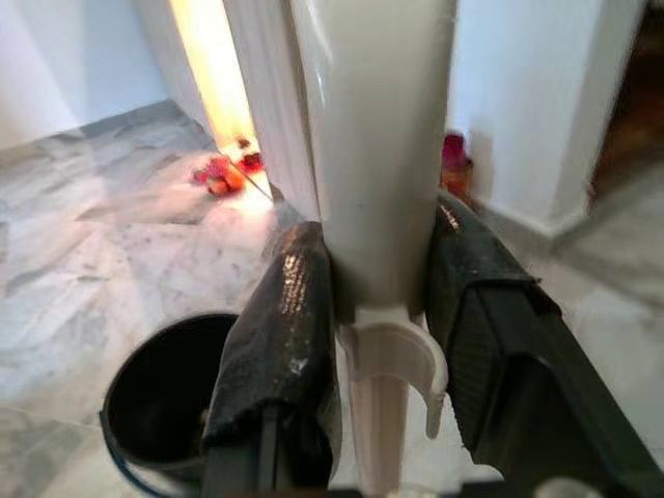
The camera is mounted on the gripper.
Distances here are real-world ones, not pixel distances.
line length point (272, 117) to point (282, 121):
9 cm
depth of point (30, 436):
95 cm
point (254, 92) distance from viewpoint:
133 cm
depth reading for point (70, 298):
132 cm
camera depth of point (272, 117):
127 cm
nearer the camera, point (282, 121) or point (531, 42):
Point (531, 42)
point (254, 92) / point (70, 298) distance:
87 cm
